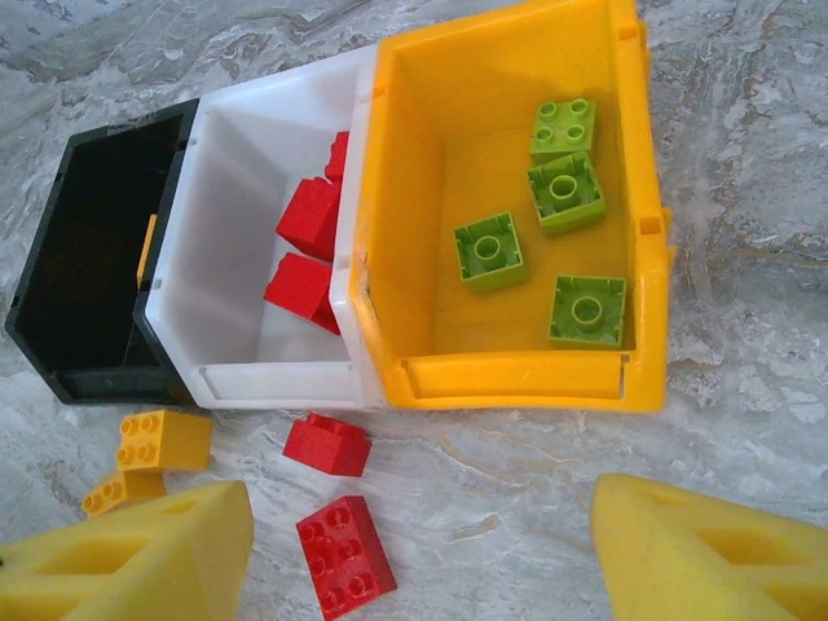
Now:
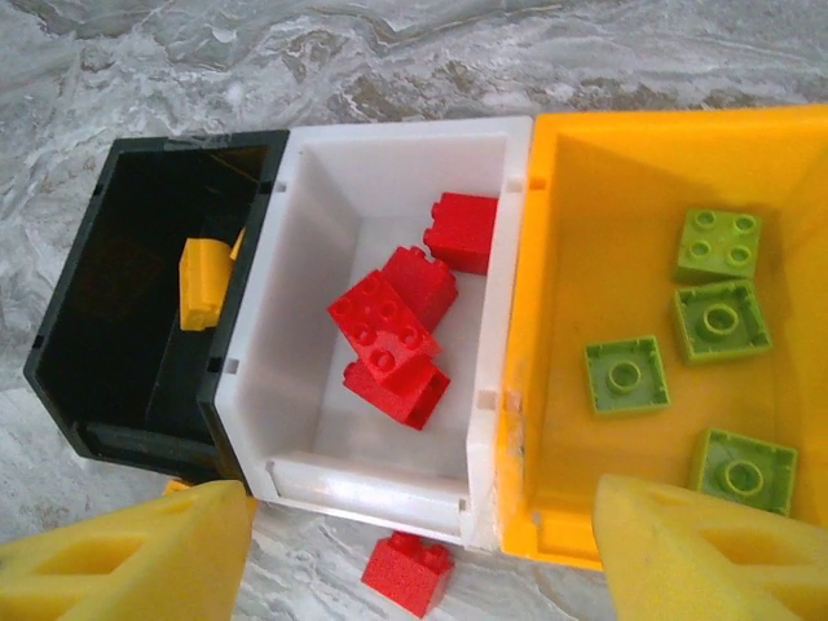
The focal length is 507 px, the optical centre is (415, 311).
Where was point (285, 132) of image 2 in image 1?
[196, 100]
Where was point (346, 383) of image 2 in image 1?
[267, 297]
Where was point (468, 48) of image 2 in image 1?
[367, 22]
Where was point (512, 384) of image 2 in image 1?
[359, 243]
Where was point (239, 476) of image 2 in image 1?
[182, 386]
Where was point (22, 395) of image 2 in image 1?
[25, 376]
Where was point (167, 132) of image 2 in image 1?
hidden
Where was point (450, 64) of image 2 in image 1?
[353, 37]
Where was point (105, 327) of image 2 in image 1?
[75, 292]
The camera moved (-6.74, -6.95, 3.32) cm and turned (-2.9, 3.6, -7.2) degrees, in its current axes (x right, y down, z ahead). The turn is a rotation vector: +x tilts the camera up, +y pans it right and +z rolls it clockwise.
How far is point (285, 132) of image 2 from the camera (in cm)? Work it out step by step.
Same point in image 1: (196, 100)
Lens distortion: small
Corrected for the turn = (196, 100) rotated by (2.9, -3.6, 7.2) degrees = (183, 33)
Shift in x = 183 − 285 = -102 px
Pixels from centre = 183 − 415 = -232 px
Depth = (focal length × move right − pixels from centre × move ahead) / shift = (507 × (-6.74) − (-232) × 3.32) / (-102) = (-3417.18 − (-770.24)) / (-102) = -2646.94 / (-102) = 26.0 cm
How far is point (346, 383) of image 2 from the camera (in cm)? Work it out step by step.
Same point in image 1: (267, 297)
Lens distortion: small
Corrected for the turn = (267, 297) rotated by (2.9, -3.6, 7.2) degrees = (236, 250)
Shift in y = 250 − 383 = -133 px
Pixels from centre = 250 − 311 = -61 px
Depth = (focal length × move down − pixels from centre × move ahead) / shift = (507 × (-6.95) − (-61) × 3.32) / (-133) = (-3523.65 − (-202.52)) / (-133) = -3321.13 / (-133) = 25.0 cm
